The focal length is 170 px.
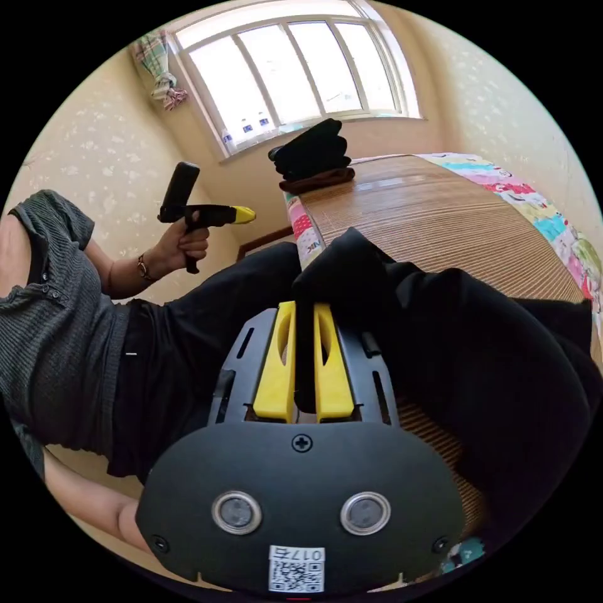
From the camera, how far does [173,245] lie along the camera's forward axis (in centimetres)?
26.7

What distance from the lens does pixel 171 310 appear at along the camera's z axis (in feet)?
1.033

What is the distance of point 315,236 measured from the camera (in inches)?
15.52

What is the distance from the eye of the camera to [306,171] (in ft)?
1.928

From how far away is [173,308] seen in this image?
0.320 m

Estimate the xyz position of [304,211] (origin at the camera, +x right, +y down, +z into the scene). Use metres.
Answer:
(0.012, -0.309, 0.519)

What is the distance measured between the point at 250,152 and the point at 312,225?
4.264ft

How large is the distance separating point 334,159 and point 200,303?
0.715m

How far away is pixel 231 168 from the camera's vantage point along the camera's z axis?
3.746ft

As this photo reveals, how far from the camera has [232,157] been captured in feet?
3.514

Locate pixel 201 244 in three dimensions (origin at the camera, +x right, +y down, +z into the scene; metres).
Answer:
(-0.190, -0.119, 0.291)

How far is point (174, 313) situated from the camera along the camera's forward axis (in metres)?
0.310

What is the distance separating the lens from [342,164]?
0.566 meters

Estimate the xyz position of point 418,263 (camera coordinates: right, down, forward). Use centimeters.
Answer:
(21.9, -8.1, 27.8)
